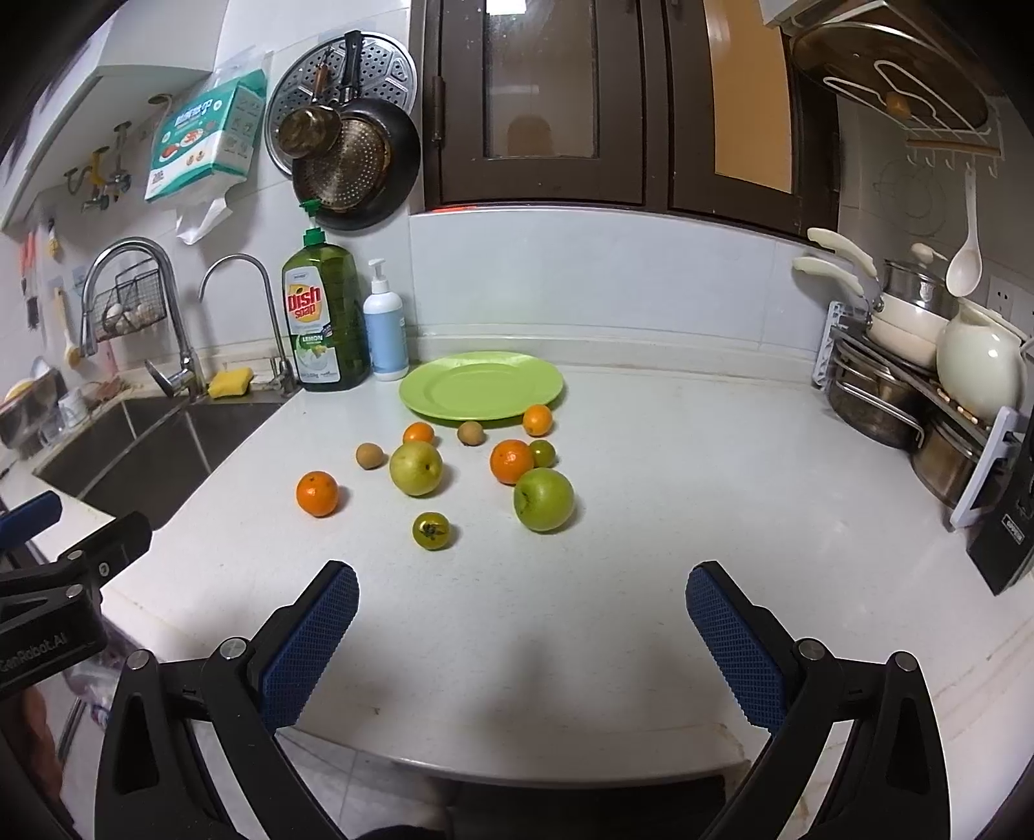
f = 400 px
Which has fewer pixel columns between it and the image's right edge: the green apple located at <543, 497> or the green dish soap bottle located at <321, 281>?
the green apple
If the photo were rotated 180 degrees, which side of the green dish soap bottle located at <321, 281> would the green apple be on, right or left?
left
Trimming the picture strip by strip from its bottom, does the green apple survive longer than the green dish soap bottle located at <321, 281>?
no
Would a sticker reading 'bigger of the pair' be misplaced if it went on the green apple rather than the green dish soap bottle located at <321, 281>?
yes
